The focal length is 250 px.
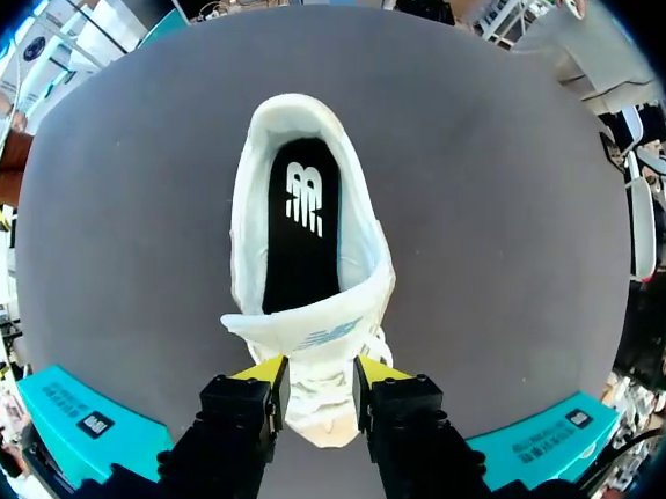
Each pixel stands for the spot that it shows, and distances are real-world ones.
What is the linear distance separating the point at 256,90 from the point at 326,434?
359 millimetres

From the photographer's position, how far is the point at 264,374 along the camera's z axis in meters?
0.090

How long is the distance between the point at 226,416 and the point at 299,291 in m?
0.130

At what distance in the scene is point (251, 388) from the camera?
7.5 centimetres

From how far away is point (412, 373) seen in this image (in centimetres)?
23.0

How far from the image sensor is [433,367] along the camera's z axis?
0.231 meters

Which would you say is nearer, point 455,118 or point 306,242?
point 306,242

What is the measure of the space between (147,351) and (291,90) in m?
0.360

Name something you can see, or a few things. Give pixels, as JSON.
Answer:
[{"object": "raised white tongue", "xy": [310, 332]}]

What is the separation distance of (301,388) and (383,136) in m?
0.244

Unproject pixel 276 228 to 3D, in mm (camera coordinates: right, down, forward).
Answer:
(-44, -16, 186)

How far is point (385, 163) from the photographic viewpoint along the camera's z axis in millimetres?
234

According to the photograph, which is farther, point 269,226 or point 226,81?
point 226,81

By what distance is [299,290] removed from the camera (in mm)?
189

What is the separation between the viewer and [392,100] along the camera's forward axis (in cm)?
23.6

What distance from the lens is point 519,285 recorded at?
23.5 centimetres

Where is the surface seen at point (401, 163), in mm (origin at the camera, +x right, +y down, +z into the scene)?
(70, -88, 235)
